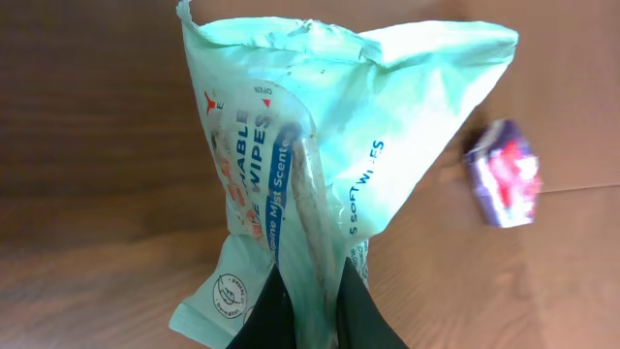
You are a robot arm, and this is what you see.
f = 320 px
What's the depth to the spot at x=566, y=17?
50.7 cm
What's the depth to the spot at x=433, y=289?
34.2 cm
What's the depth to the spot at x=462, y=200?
43.1 cm
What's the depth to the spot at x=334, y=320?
7.6 cm
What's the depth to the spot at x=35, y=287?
13.3 cm
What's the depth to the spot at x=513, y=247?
53.7 cm
